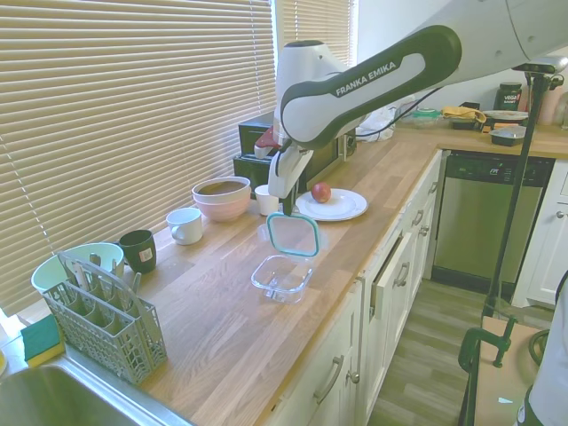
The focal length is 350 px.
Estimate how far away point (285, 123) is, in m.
0.515
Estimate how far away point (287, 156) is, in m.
0.628
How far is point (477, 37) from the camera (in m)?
0.380
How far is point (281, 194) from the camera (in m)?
0.641
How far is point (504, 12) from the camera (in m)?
0.363
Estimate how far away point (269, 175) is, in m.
0.630
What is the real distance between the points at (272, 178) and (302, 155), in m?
0.109
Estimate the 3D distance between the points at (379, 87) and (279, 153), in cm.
22.3
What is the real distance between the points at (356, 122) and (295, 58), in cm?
14.2
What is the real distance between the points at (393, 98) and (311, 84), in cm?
11.7
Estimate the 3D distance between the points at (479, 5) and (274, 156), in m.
0.360
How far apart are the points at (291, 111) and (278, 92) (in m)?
0.128
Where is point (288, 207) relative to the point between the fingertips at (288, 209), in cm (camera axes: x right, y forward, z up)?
0.0, -1.8, 0.6
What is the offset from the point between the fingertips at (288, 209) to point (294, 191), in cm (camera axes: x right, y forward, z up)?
1.1, -4.5, 3.9
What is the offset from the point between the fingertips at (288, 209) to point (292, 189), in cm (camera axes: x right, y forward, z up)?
0.7, -6.0, 4.2
